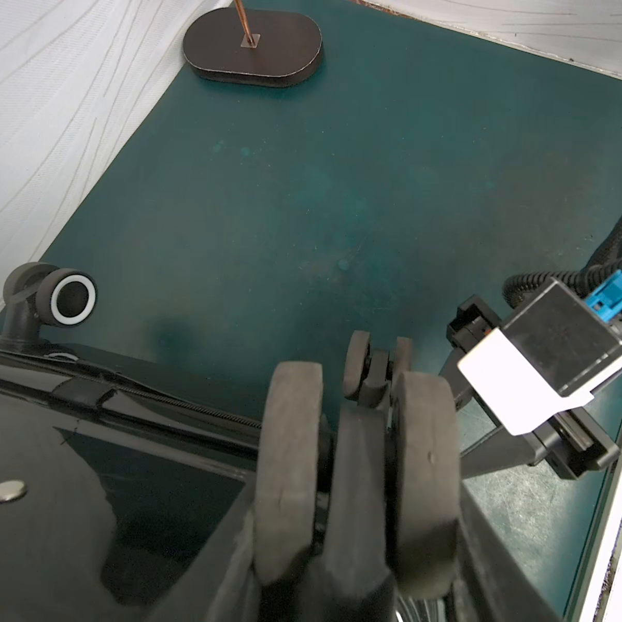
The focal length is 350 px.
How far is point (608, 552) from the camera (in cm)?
33.0
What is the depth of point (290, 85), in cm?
49.9
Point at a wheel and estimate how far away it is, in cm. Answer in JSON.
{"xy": [292, 415], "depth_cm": 7.9}
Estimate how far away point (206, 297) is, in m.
0.434
